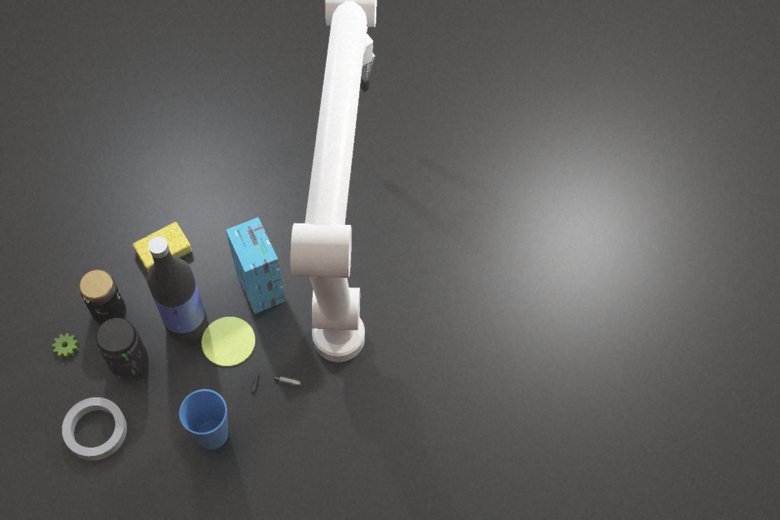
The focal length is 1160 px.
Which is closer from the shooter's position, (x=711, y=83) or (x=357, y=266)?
(x=357, y=266)

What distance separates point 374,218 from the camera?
7.220 ft

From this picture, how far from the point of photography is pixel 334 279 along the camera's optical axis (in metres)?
1.650

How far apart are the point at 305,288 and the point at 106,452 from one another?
18.05 inches

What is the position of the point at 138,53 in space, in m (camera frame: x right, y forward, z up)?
(-0.515, 2.375, 0.423)

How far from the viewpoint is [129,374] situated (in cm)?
202.8

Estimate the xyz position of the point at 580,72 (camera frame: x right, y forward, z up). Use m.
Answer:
(0.387, 2.358, 0.381)

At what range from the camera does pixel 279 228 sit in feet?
7.182

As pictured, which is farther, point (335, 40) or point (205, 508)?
point (205, 508)

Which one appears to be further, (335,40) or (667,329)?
(667,329)

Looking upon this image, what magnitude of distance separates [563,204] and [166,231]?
749 mm

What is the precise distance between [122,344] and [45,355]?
204 millimetres

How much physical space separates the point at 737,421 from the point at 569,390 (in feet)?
0.961

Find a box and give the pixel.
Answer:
(256, 265)

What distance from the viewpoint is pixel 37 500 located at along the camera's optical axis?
1.949 m

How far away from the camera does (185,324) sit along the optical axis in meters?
2.018

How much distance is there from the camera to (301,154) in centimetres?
226.5

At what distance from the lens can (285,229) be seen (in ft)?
7.180
